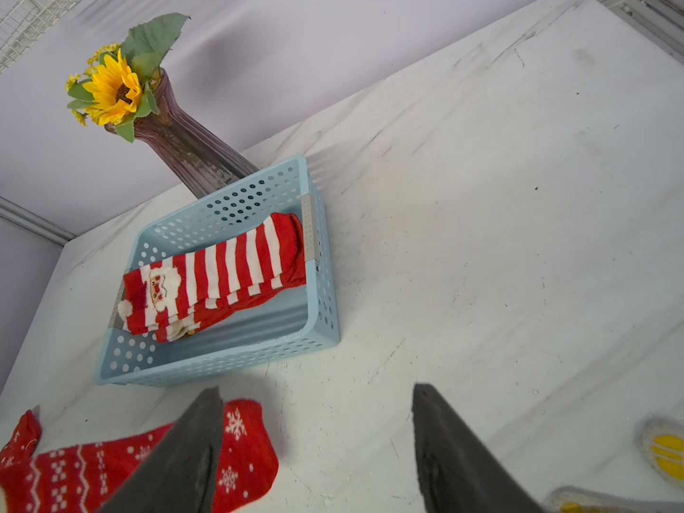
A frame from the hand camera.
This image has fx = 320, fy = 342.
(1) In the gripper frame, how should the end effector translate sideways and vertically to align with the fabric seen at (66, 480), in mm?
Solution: 181 mm left, 175 mm down
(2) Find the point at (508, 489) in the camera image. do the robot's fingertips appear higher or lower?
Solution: higher
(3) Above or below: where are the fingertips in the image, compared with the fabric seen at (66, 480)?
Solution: above
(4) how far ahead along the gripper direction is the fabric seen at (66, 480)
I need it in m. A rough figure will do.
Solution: 0.07 m
